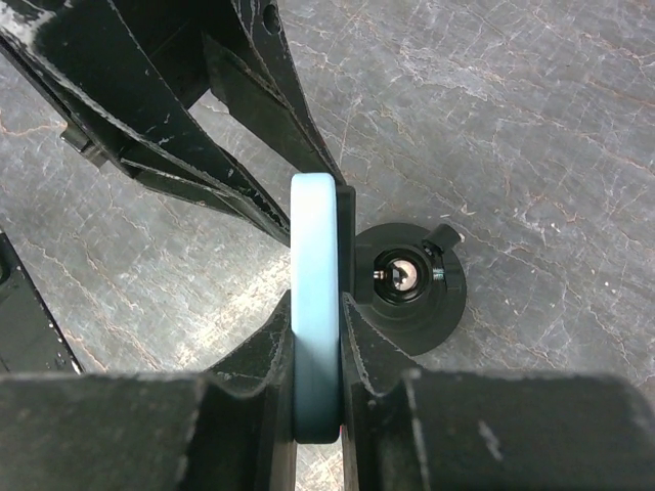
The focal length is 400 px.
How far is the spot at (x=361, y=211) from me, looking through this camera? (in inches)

14.2 in

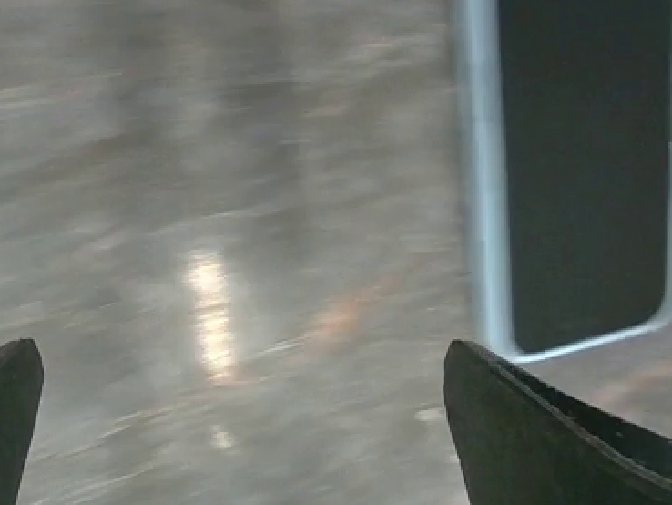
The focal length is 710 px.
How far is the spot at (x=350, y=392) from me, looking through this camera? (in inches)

10.3 in

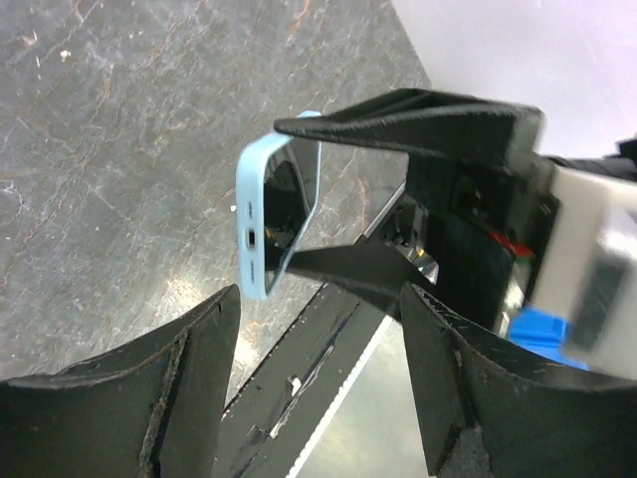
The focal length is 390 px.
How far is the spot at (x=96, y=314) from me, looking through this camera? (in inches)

13.4 in

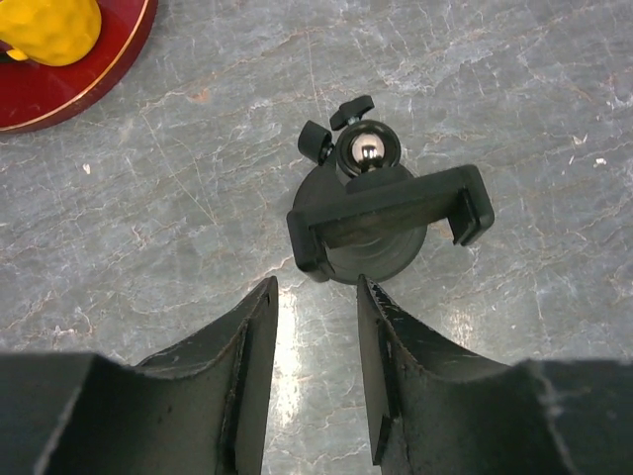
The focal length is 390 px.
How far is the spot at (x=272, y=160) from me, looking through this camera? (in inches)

13.5 in

